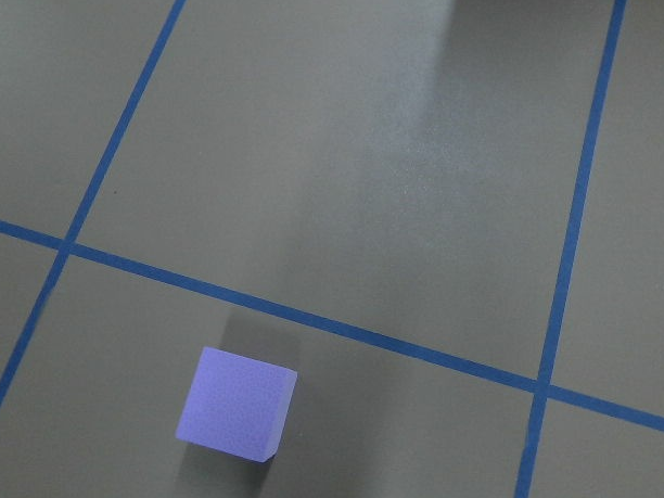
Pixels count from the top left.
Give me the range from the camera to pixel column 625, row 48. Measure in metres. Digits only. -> 0.453
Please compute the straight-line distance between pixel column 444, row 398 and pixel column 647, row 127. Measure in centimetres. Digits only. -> 29.4
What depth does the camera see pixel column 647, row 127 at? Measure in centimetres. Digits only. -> 43.4
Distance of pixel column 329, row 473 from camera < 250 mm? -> No
